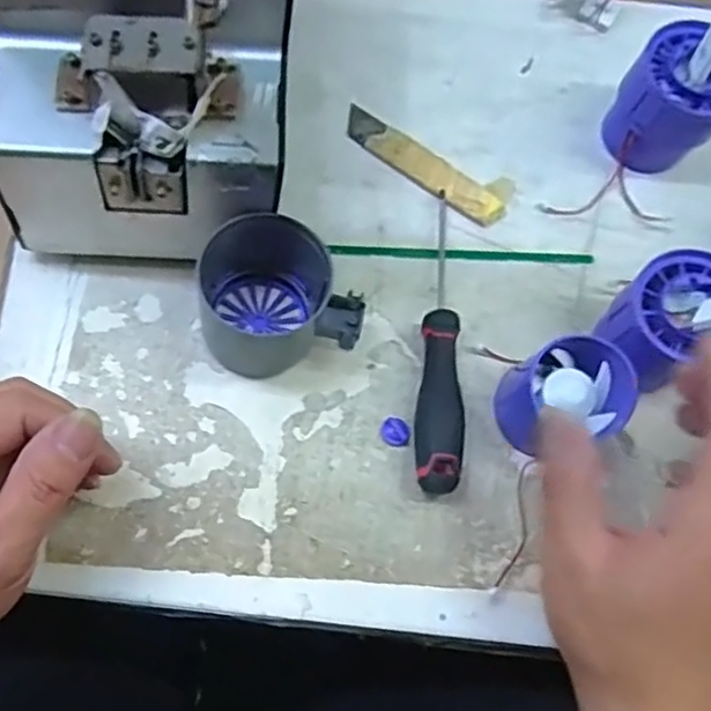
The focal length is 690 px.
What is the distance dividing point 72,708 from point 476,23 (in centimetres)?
48.1

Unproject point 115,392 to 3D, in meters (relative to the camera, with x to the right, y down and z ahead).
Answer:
(-0.119, 0.018, 0.330)

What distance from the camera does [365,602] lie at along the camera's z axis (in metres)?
0.315

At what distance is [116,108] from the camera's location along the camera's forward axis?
0.283 meters

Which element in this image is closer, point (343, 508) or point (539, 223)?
point (343, 508)

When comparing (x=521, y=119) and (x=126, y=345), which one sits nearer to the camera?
(x=126, y=345)

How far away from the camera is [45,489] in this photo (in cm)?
23.2

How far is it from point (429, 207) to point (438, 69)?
0.300 feet

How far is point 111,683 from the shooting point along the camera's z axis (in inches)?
15.75

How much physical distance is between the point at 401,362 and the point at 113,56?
18.8cm

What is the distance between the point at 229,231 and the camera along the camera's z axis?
317mm

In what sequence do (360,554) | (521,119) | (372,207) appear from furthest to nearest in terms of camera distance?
1. (521,119)
2. (372,207)
3. (360,554)

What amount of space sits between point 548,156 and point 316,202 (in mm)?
136

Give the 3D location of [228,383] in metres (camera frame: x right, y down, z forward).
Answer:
(-0.064, 0.015, 0.342)

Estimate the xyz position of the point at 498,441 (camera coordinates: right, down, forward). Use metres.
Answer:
(0.069, 0.045, 0.359)

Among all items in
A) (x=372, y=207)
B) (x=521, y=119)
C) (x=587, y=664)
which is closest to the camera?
(x=587, y=664)

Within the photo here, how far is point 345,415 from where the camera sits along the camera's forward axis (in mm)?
348

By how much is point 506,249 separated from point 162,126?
198 millimetres

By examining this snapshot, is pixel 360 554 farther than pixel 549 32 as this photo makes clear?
No

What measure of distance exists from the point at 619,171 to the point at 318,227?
0.563 feet

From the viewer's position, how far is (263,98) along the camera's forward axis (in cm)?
30.9

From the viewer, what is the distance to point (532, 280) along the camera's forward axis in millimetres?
402

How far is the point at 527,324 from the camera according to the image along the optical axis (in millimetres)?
393
